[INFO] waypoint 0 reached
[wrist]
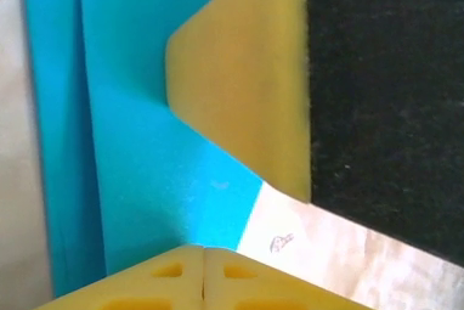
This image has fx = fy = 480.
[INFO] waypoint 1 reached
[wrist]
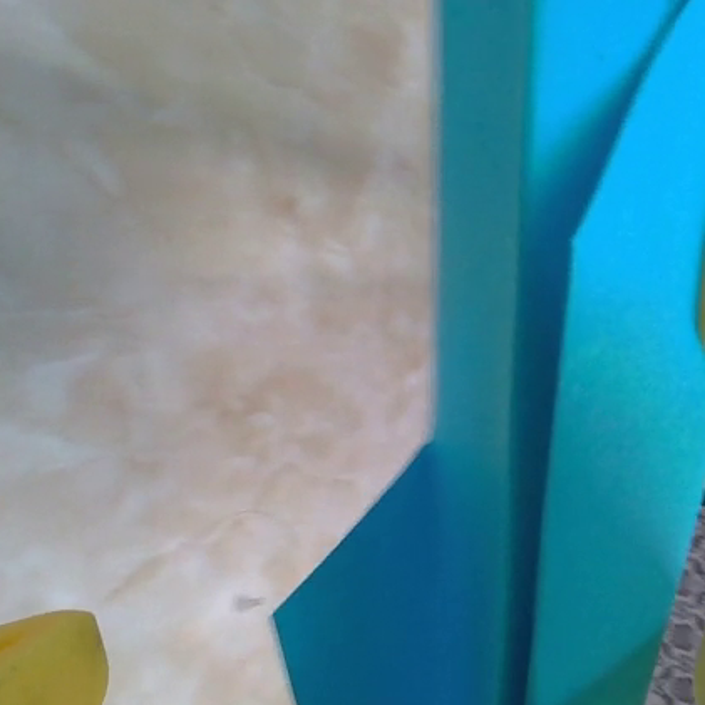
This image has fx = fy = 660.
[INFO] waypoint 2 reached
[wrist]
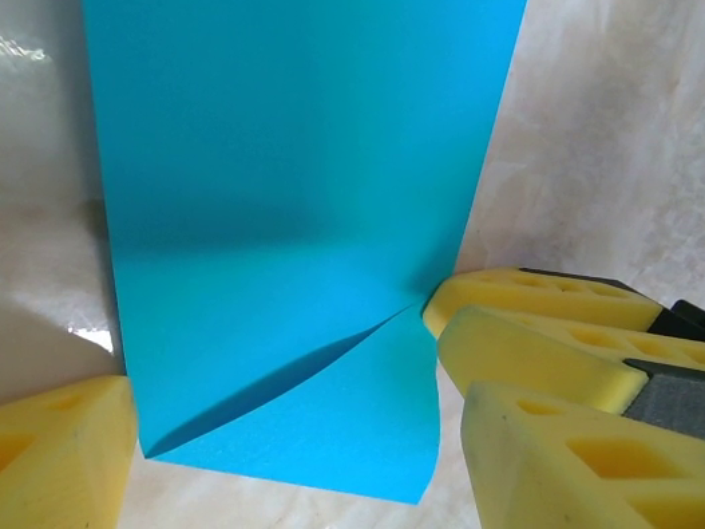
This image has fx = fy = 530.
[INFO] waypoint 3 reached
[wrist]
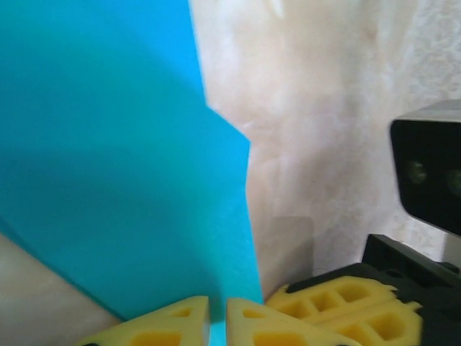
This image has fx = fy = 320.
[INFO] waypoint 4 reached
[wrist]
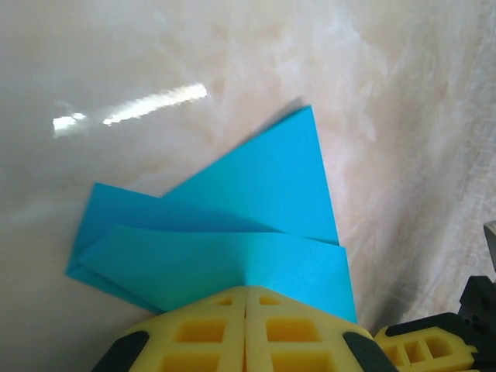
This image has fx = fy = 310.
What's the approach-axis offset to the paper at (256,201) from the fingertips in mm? Roughly 10 mm.
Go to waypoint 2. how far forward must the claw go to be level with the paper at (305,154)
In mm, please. I'd say 25 mm.
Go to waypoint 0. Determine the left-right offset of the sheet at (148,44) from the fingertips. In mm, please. Maybe 13 mm to the left.
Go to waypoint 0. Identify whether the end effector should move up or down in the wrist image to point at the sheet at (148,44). Up.
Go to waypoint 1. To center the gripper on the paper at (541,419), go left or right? Right for the paper at (541,419).
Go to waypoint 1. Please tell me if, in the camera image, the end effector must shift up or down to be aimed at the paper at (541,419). It has to go up to point at the paper at (541,419).
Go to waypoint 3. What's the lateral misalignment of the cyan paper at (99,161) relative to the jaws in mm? Roughly 26 mm to the left.
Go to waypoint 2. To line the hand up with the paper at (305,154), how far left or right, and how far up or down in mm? 1 mm to the right and 38 mm up, then it's aligned.
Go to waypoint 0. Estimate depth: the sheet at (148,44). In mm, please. Looks like 106 mm.
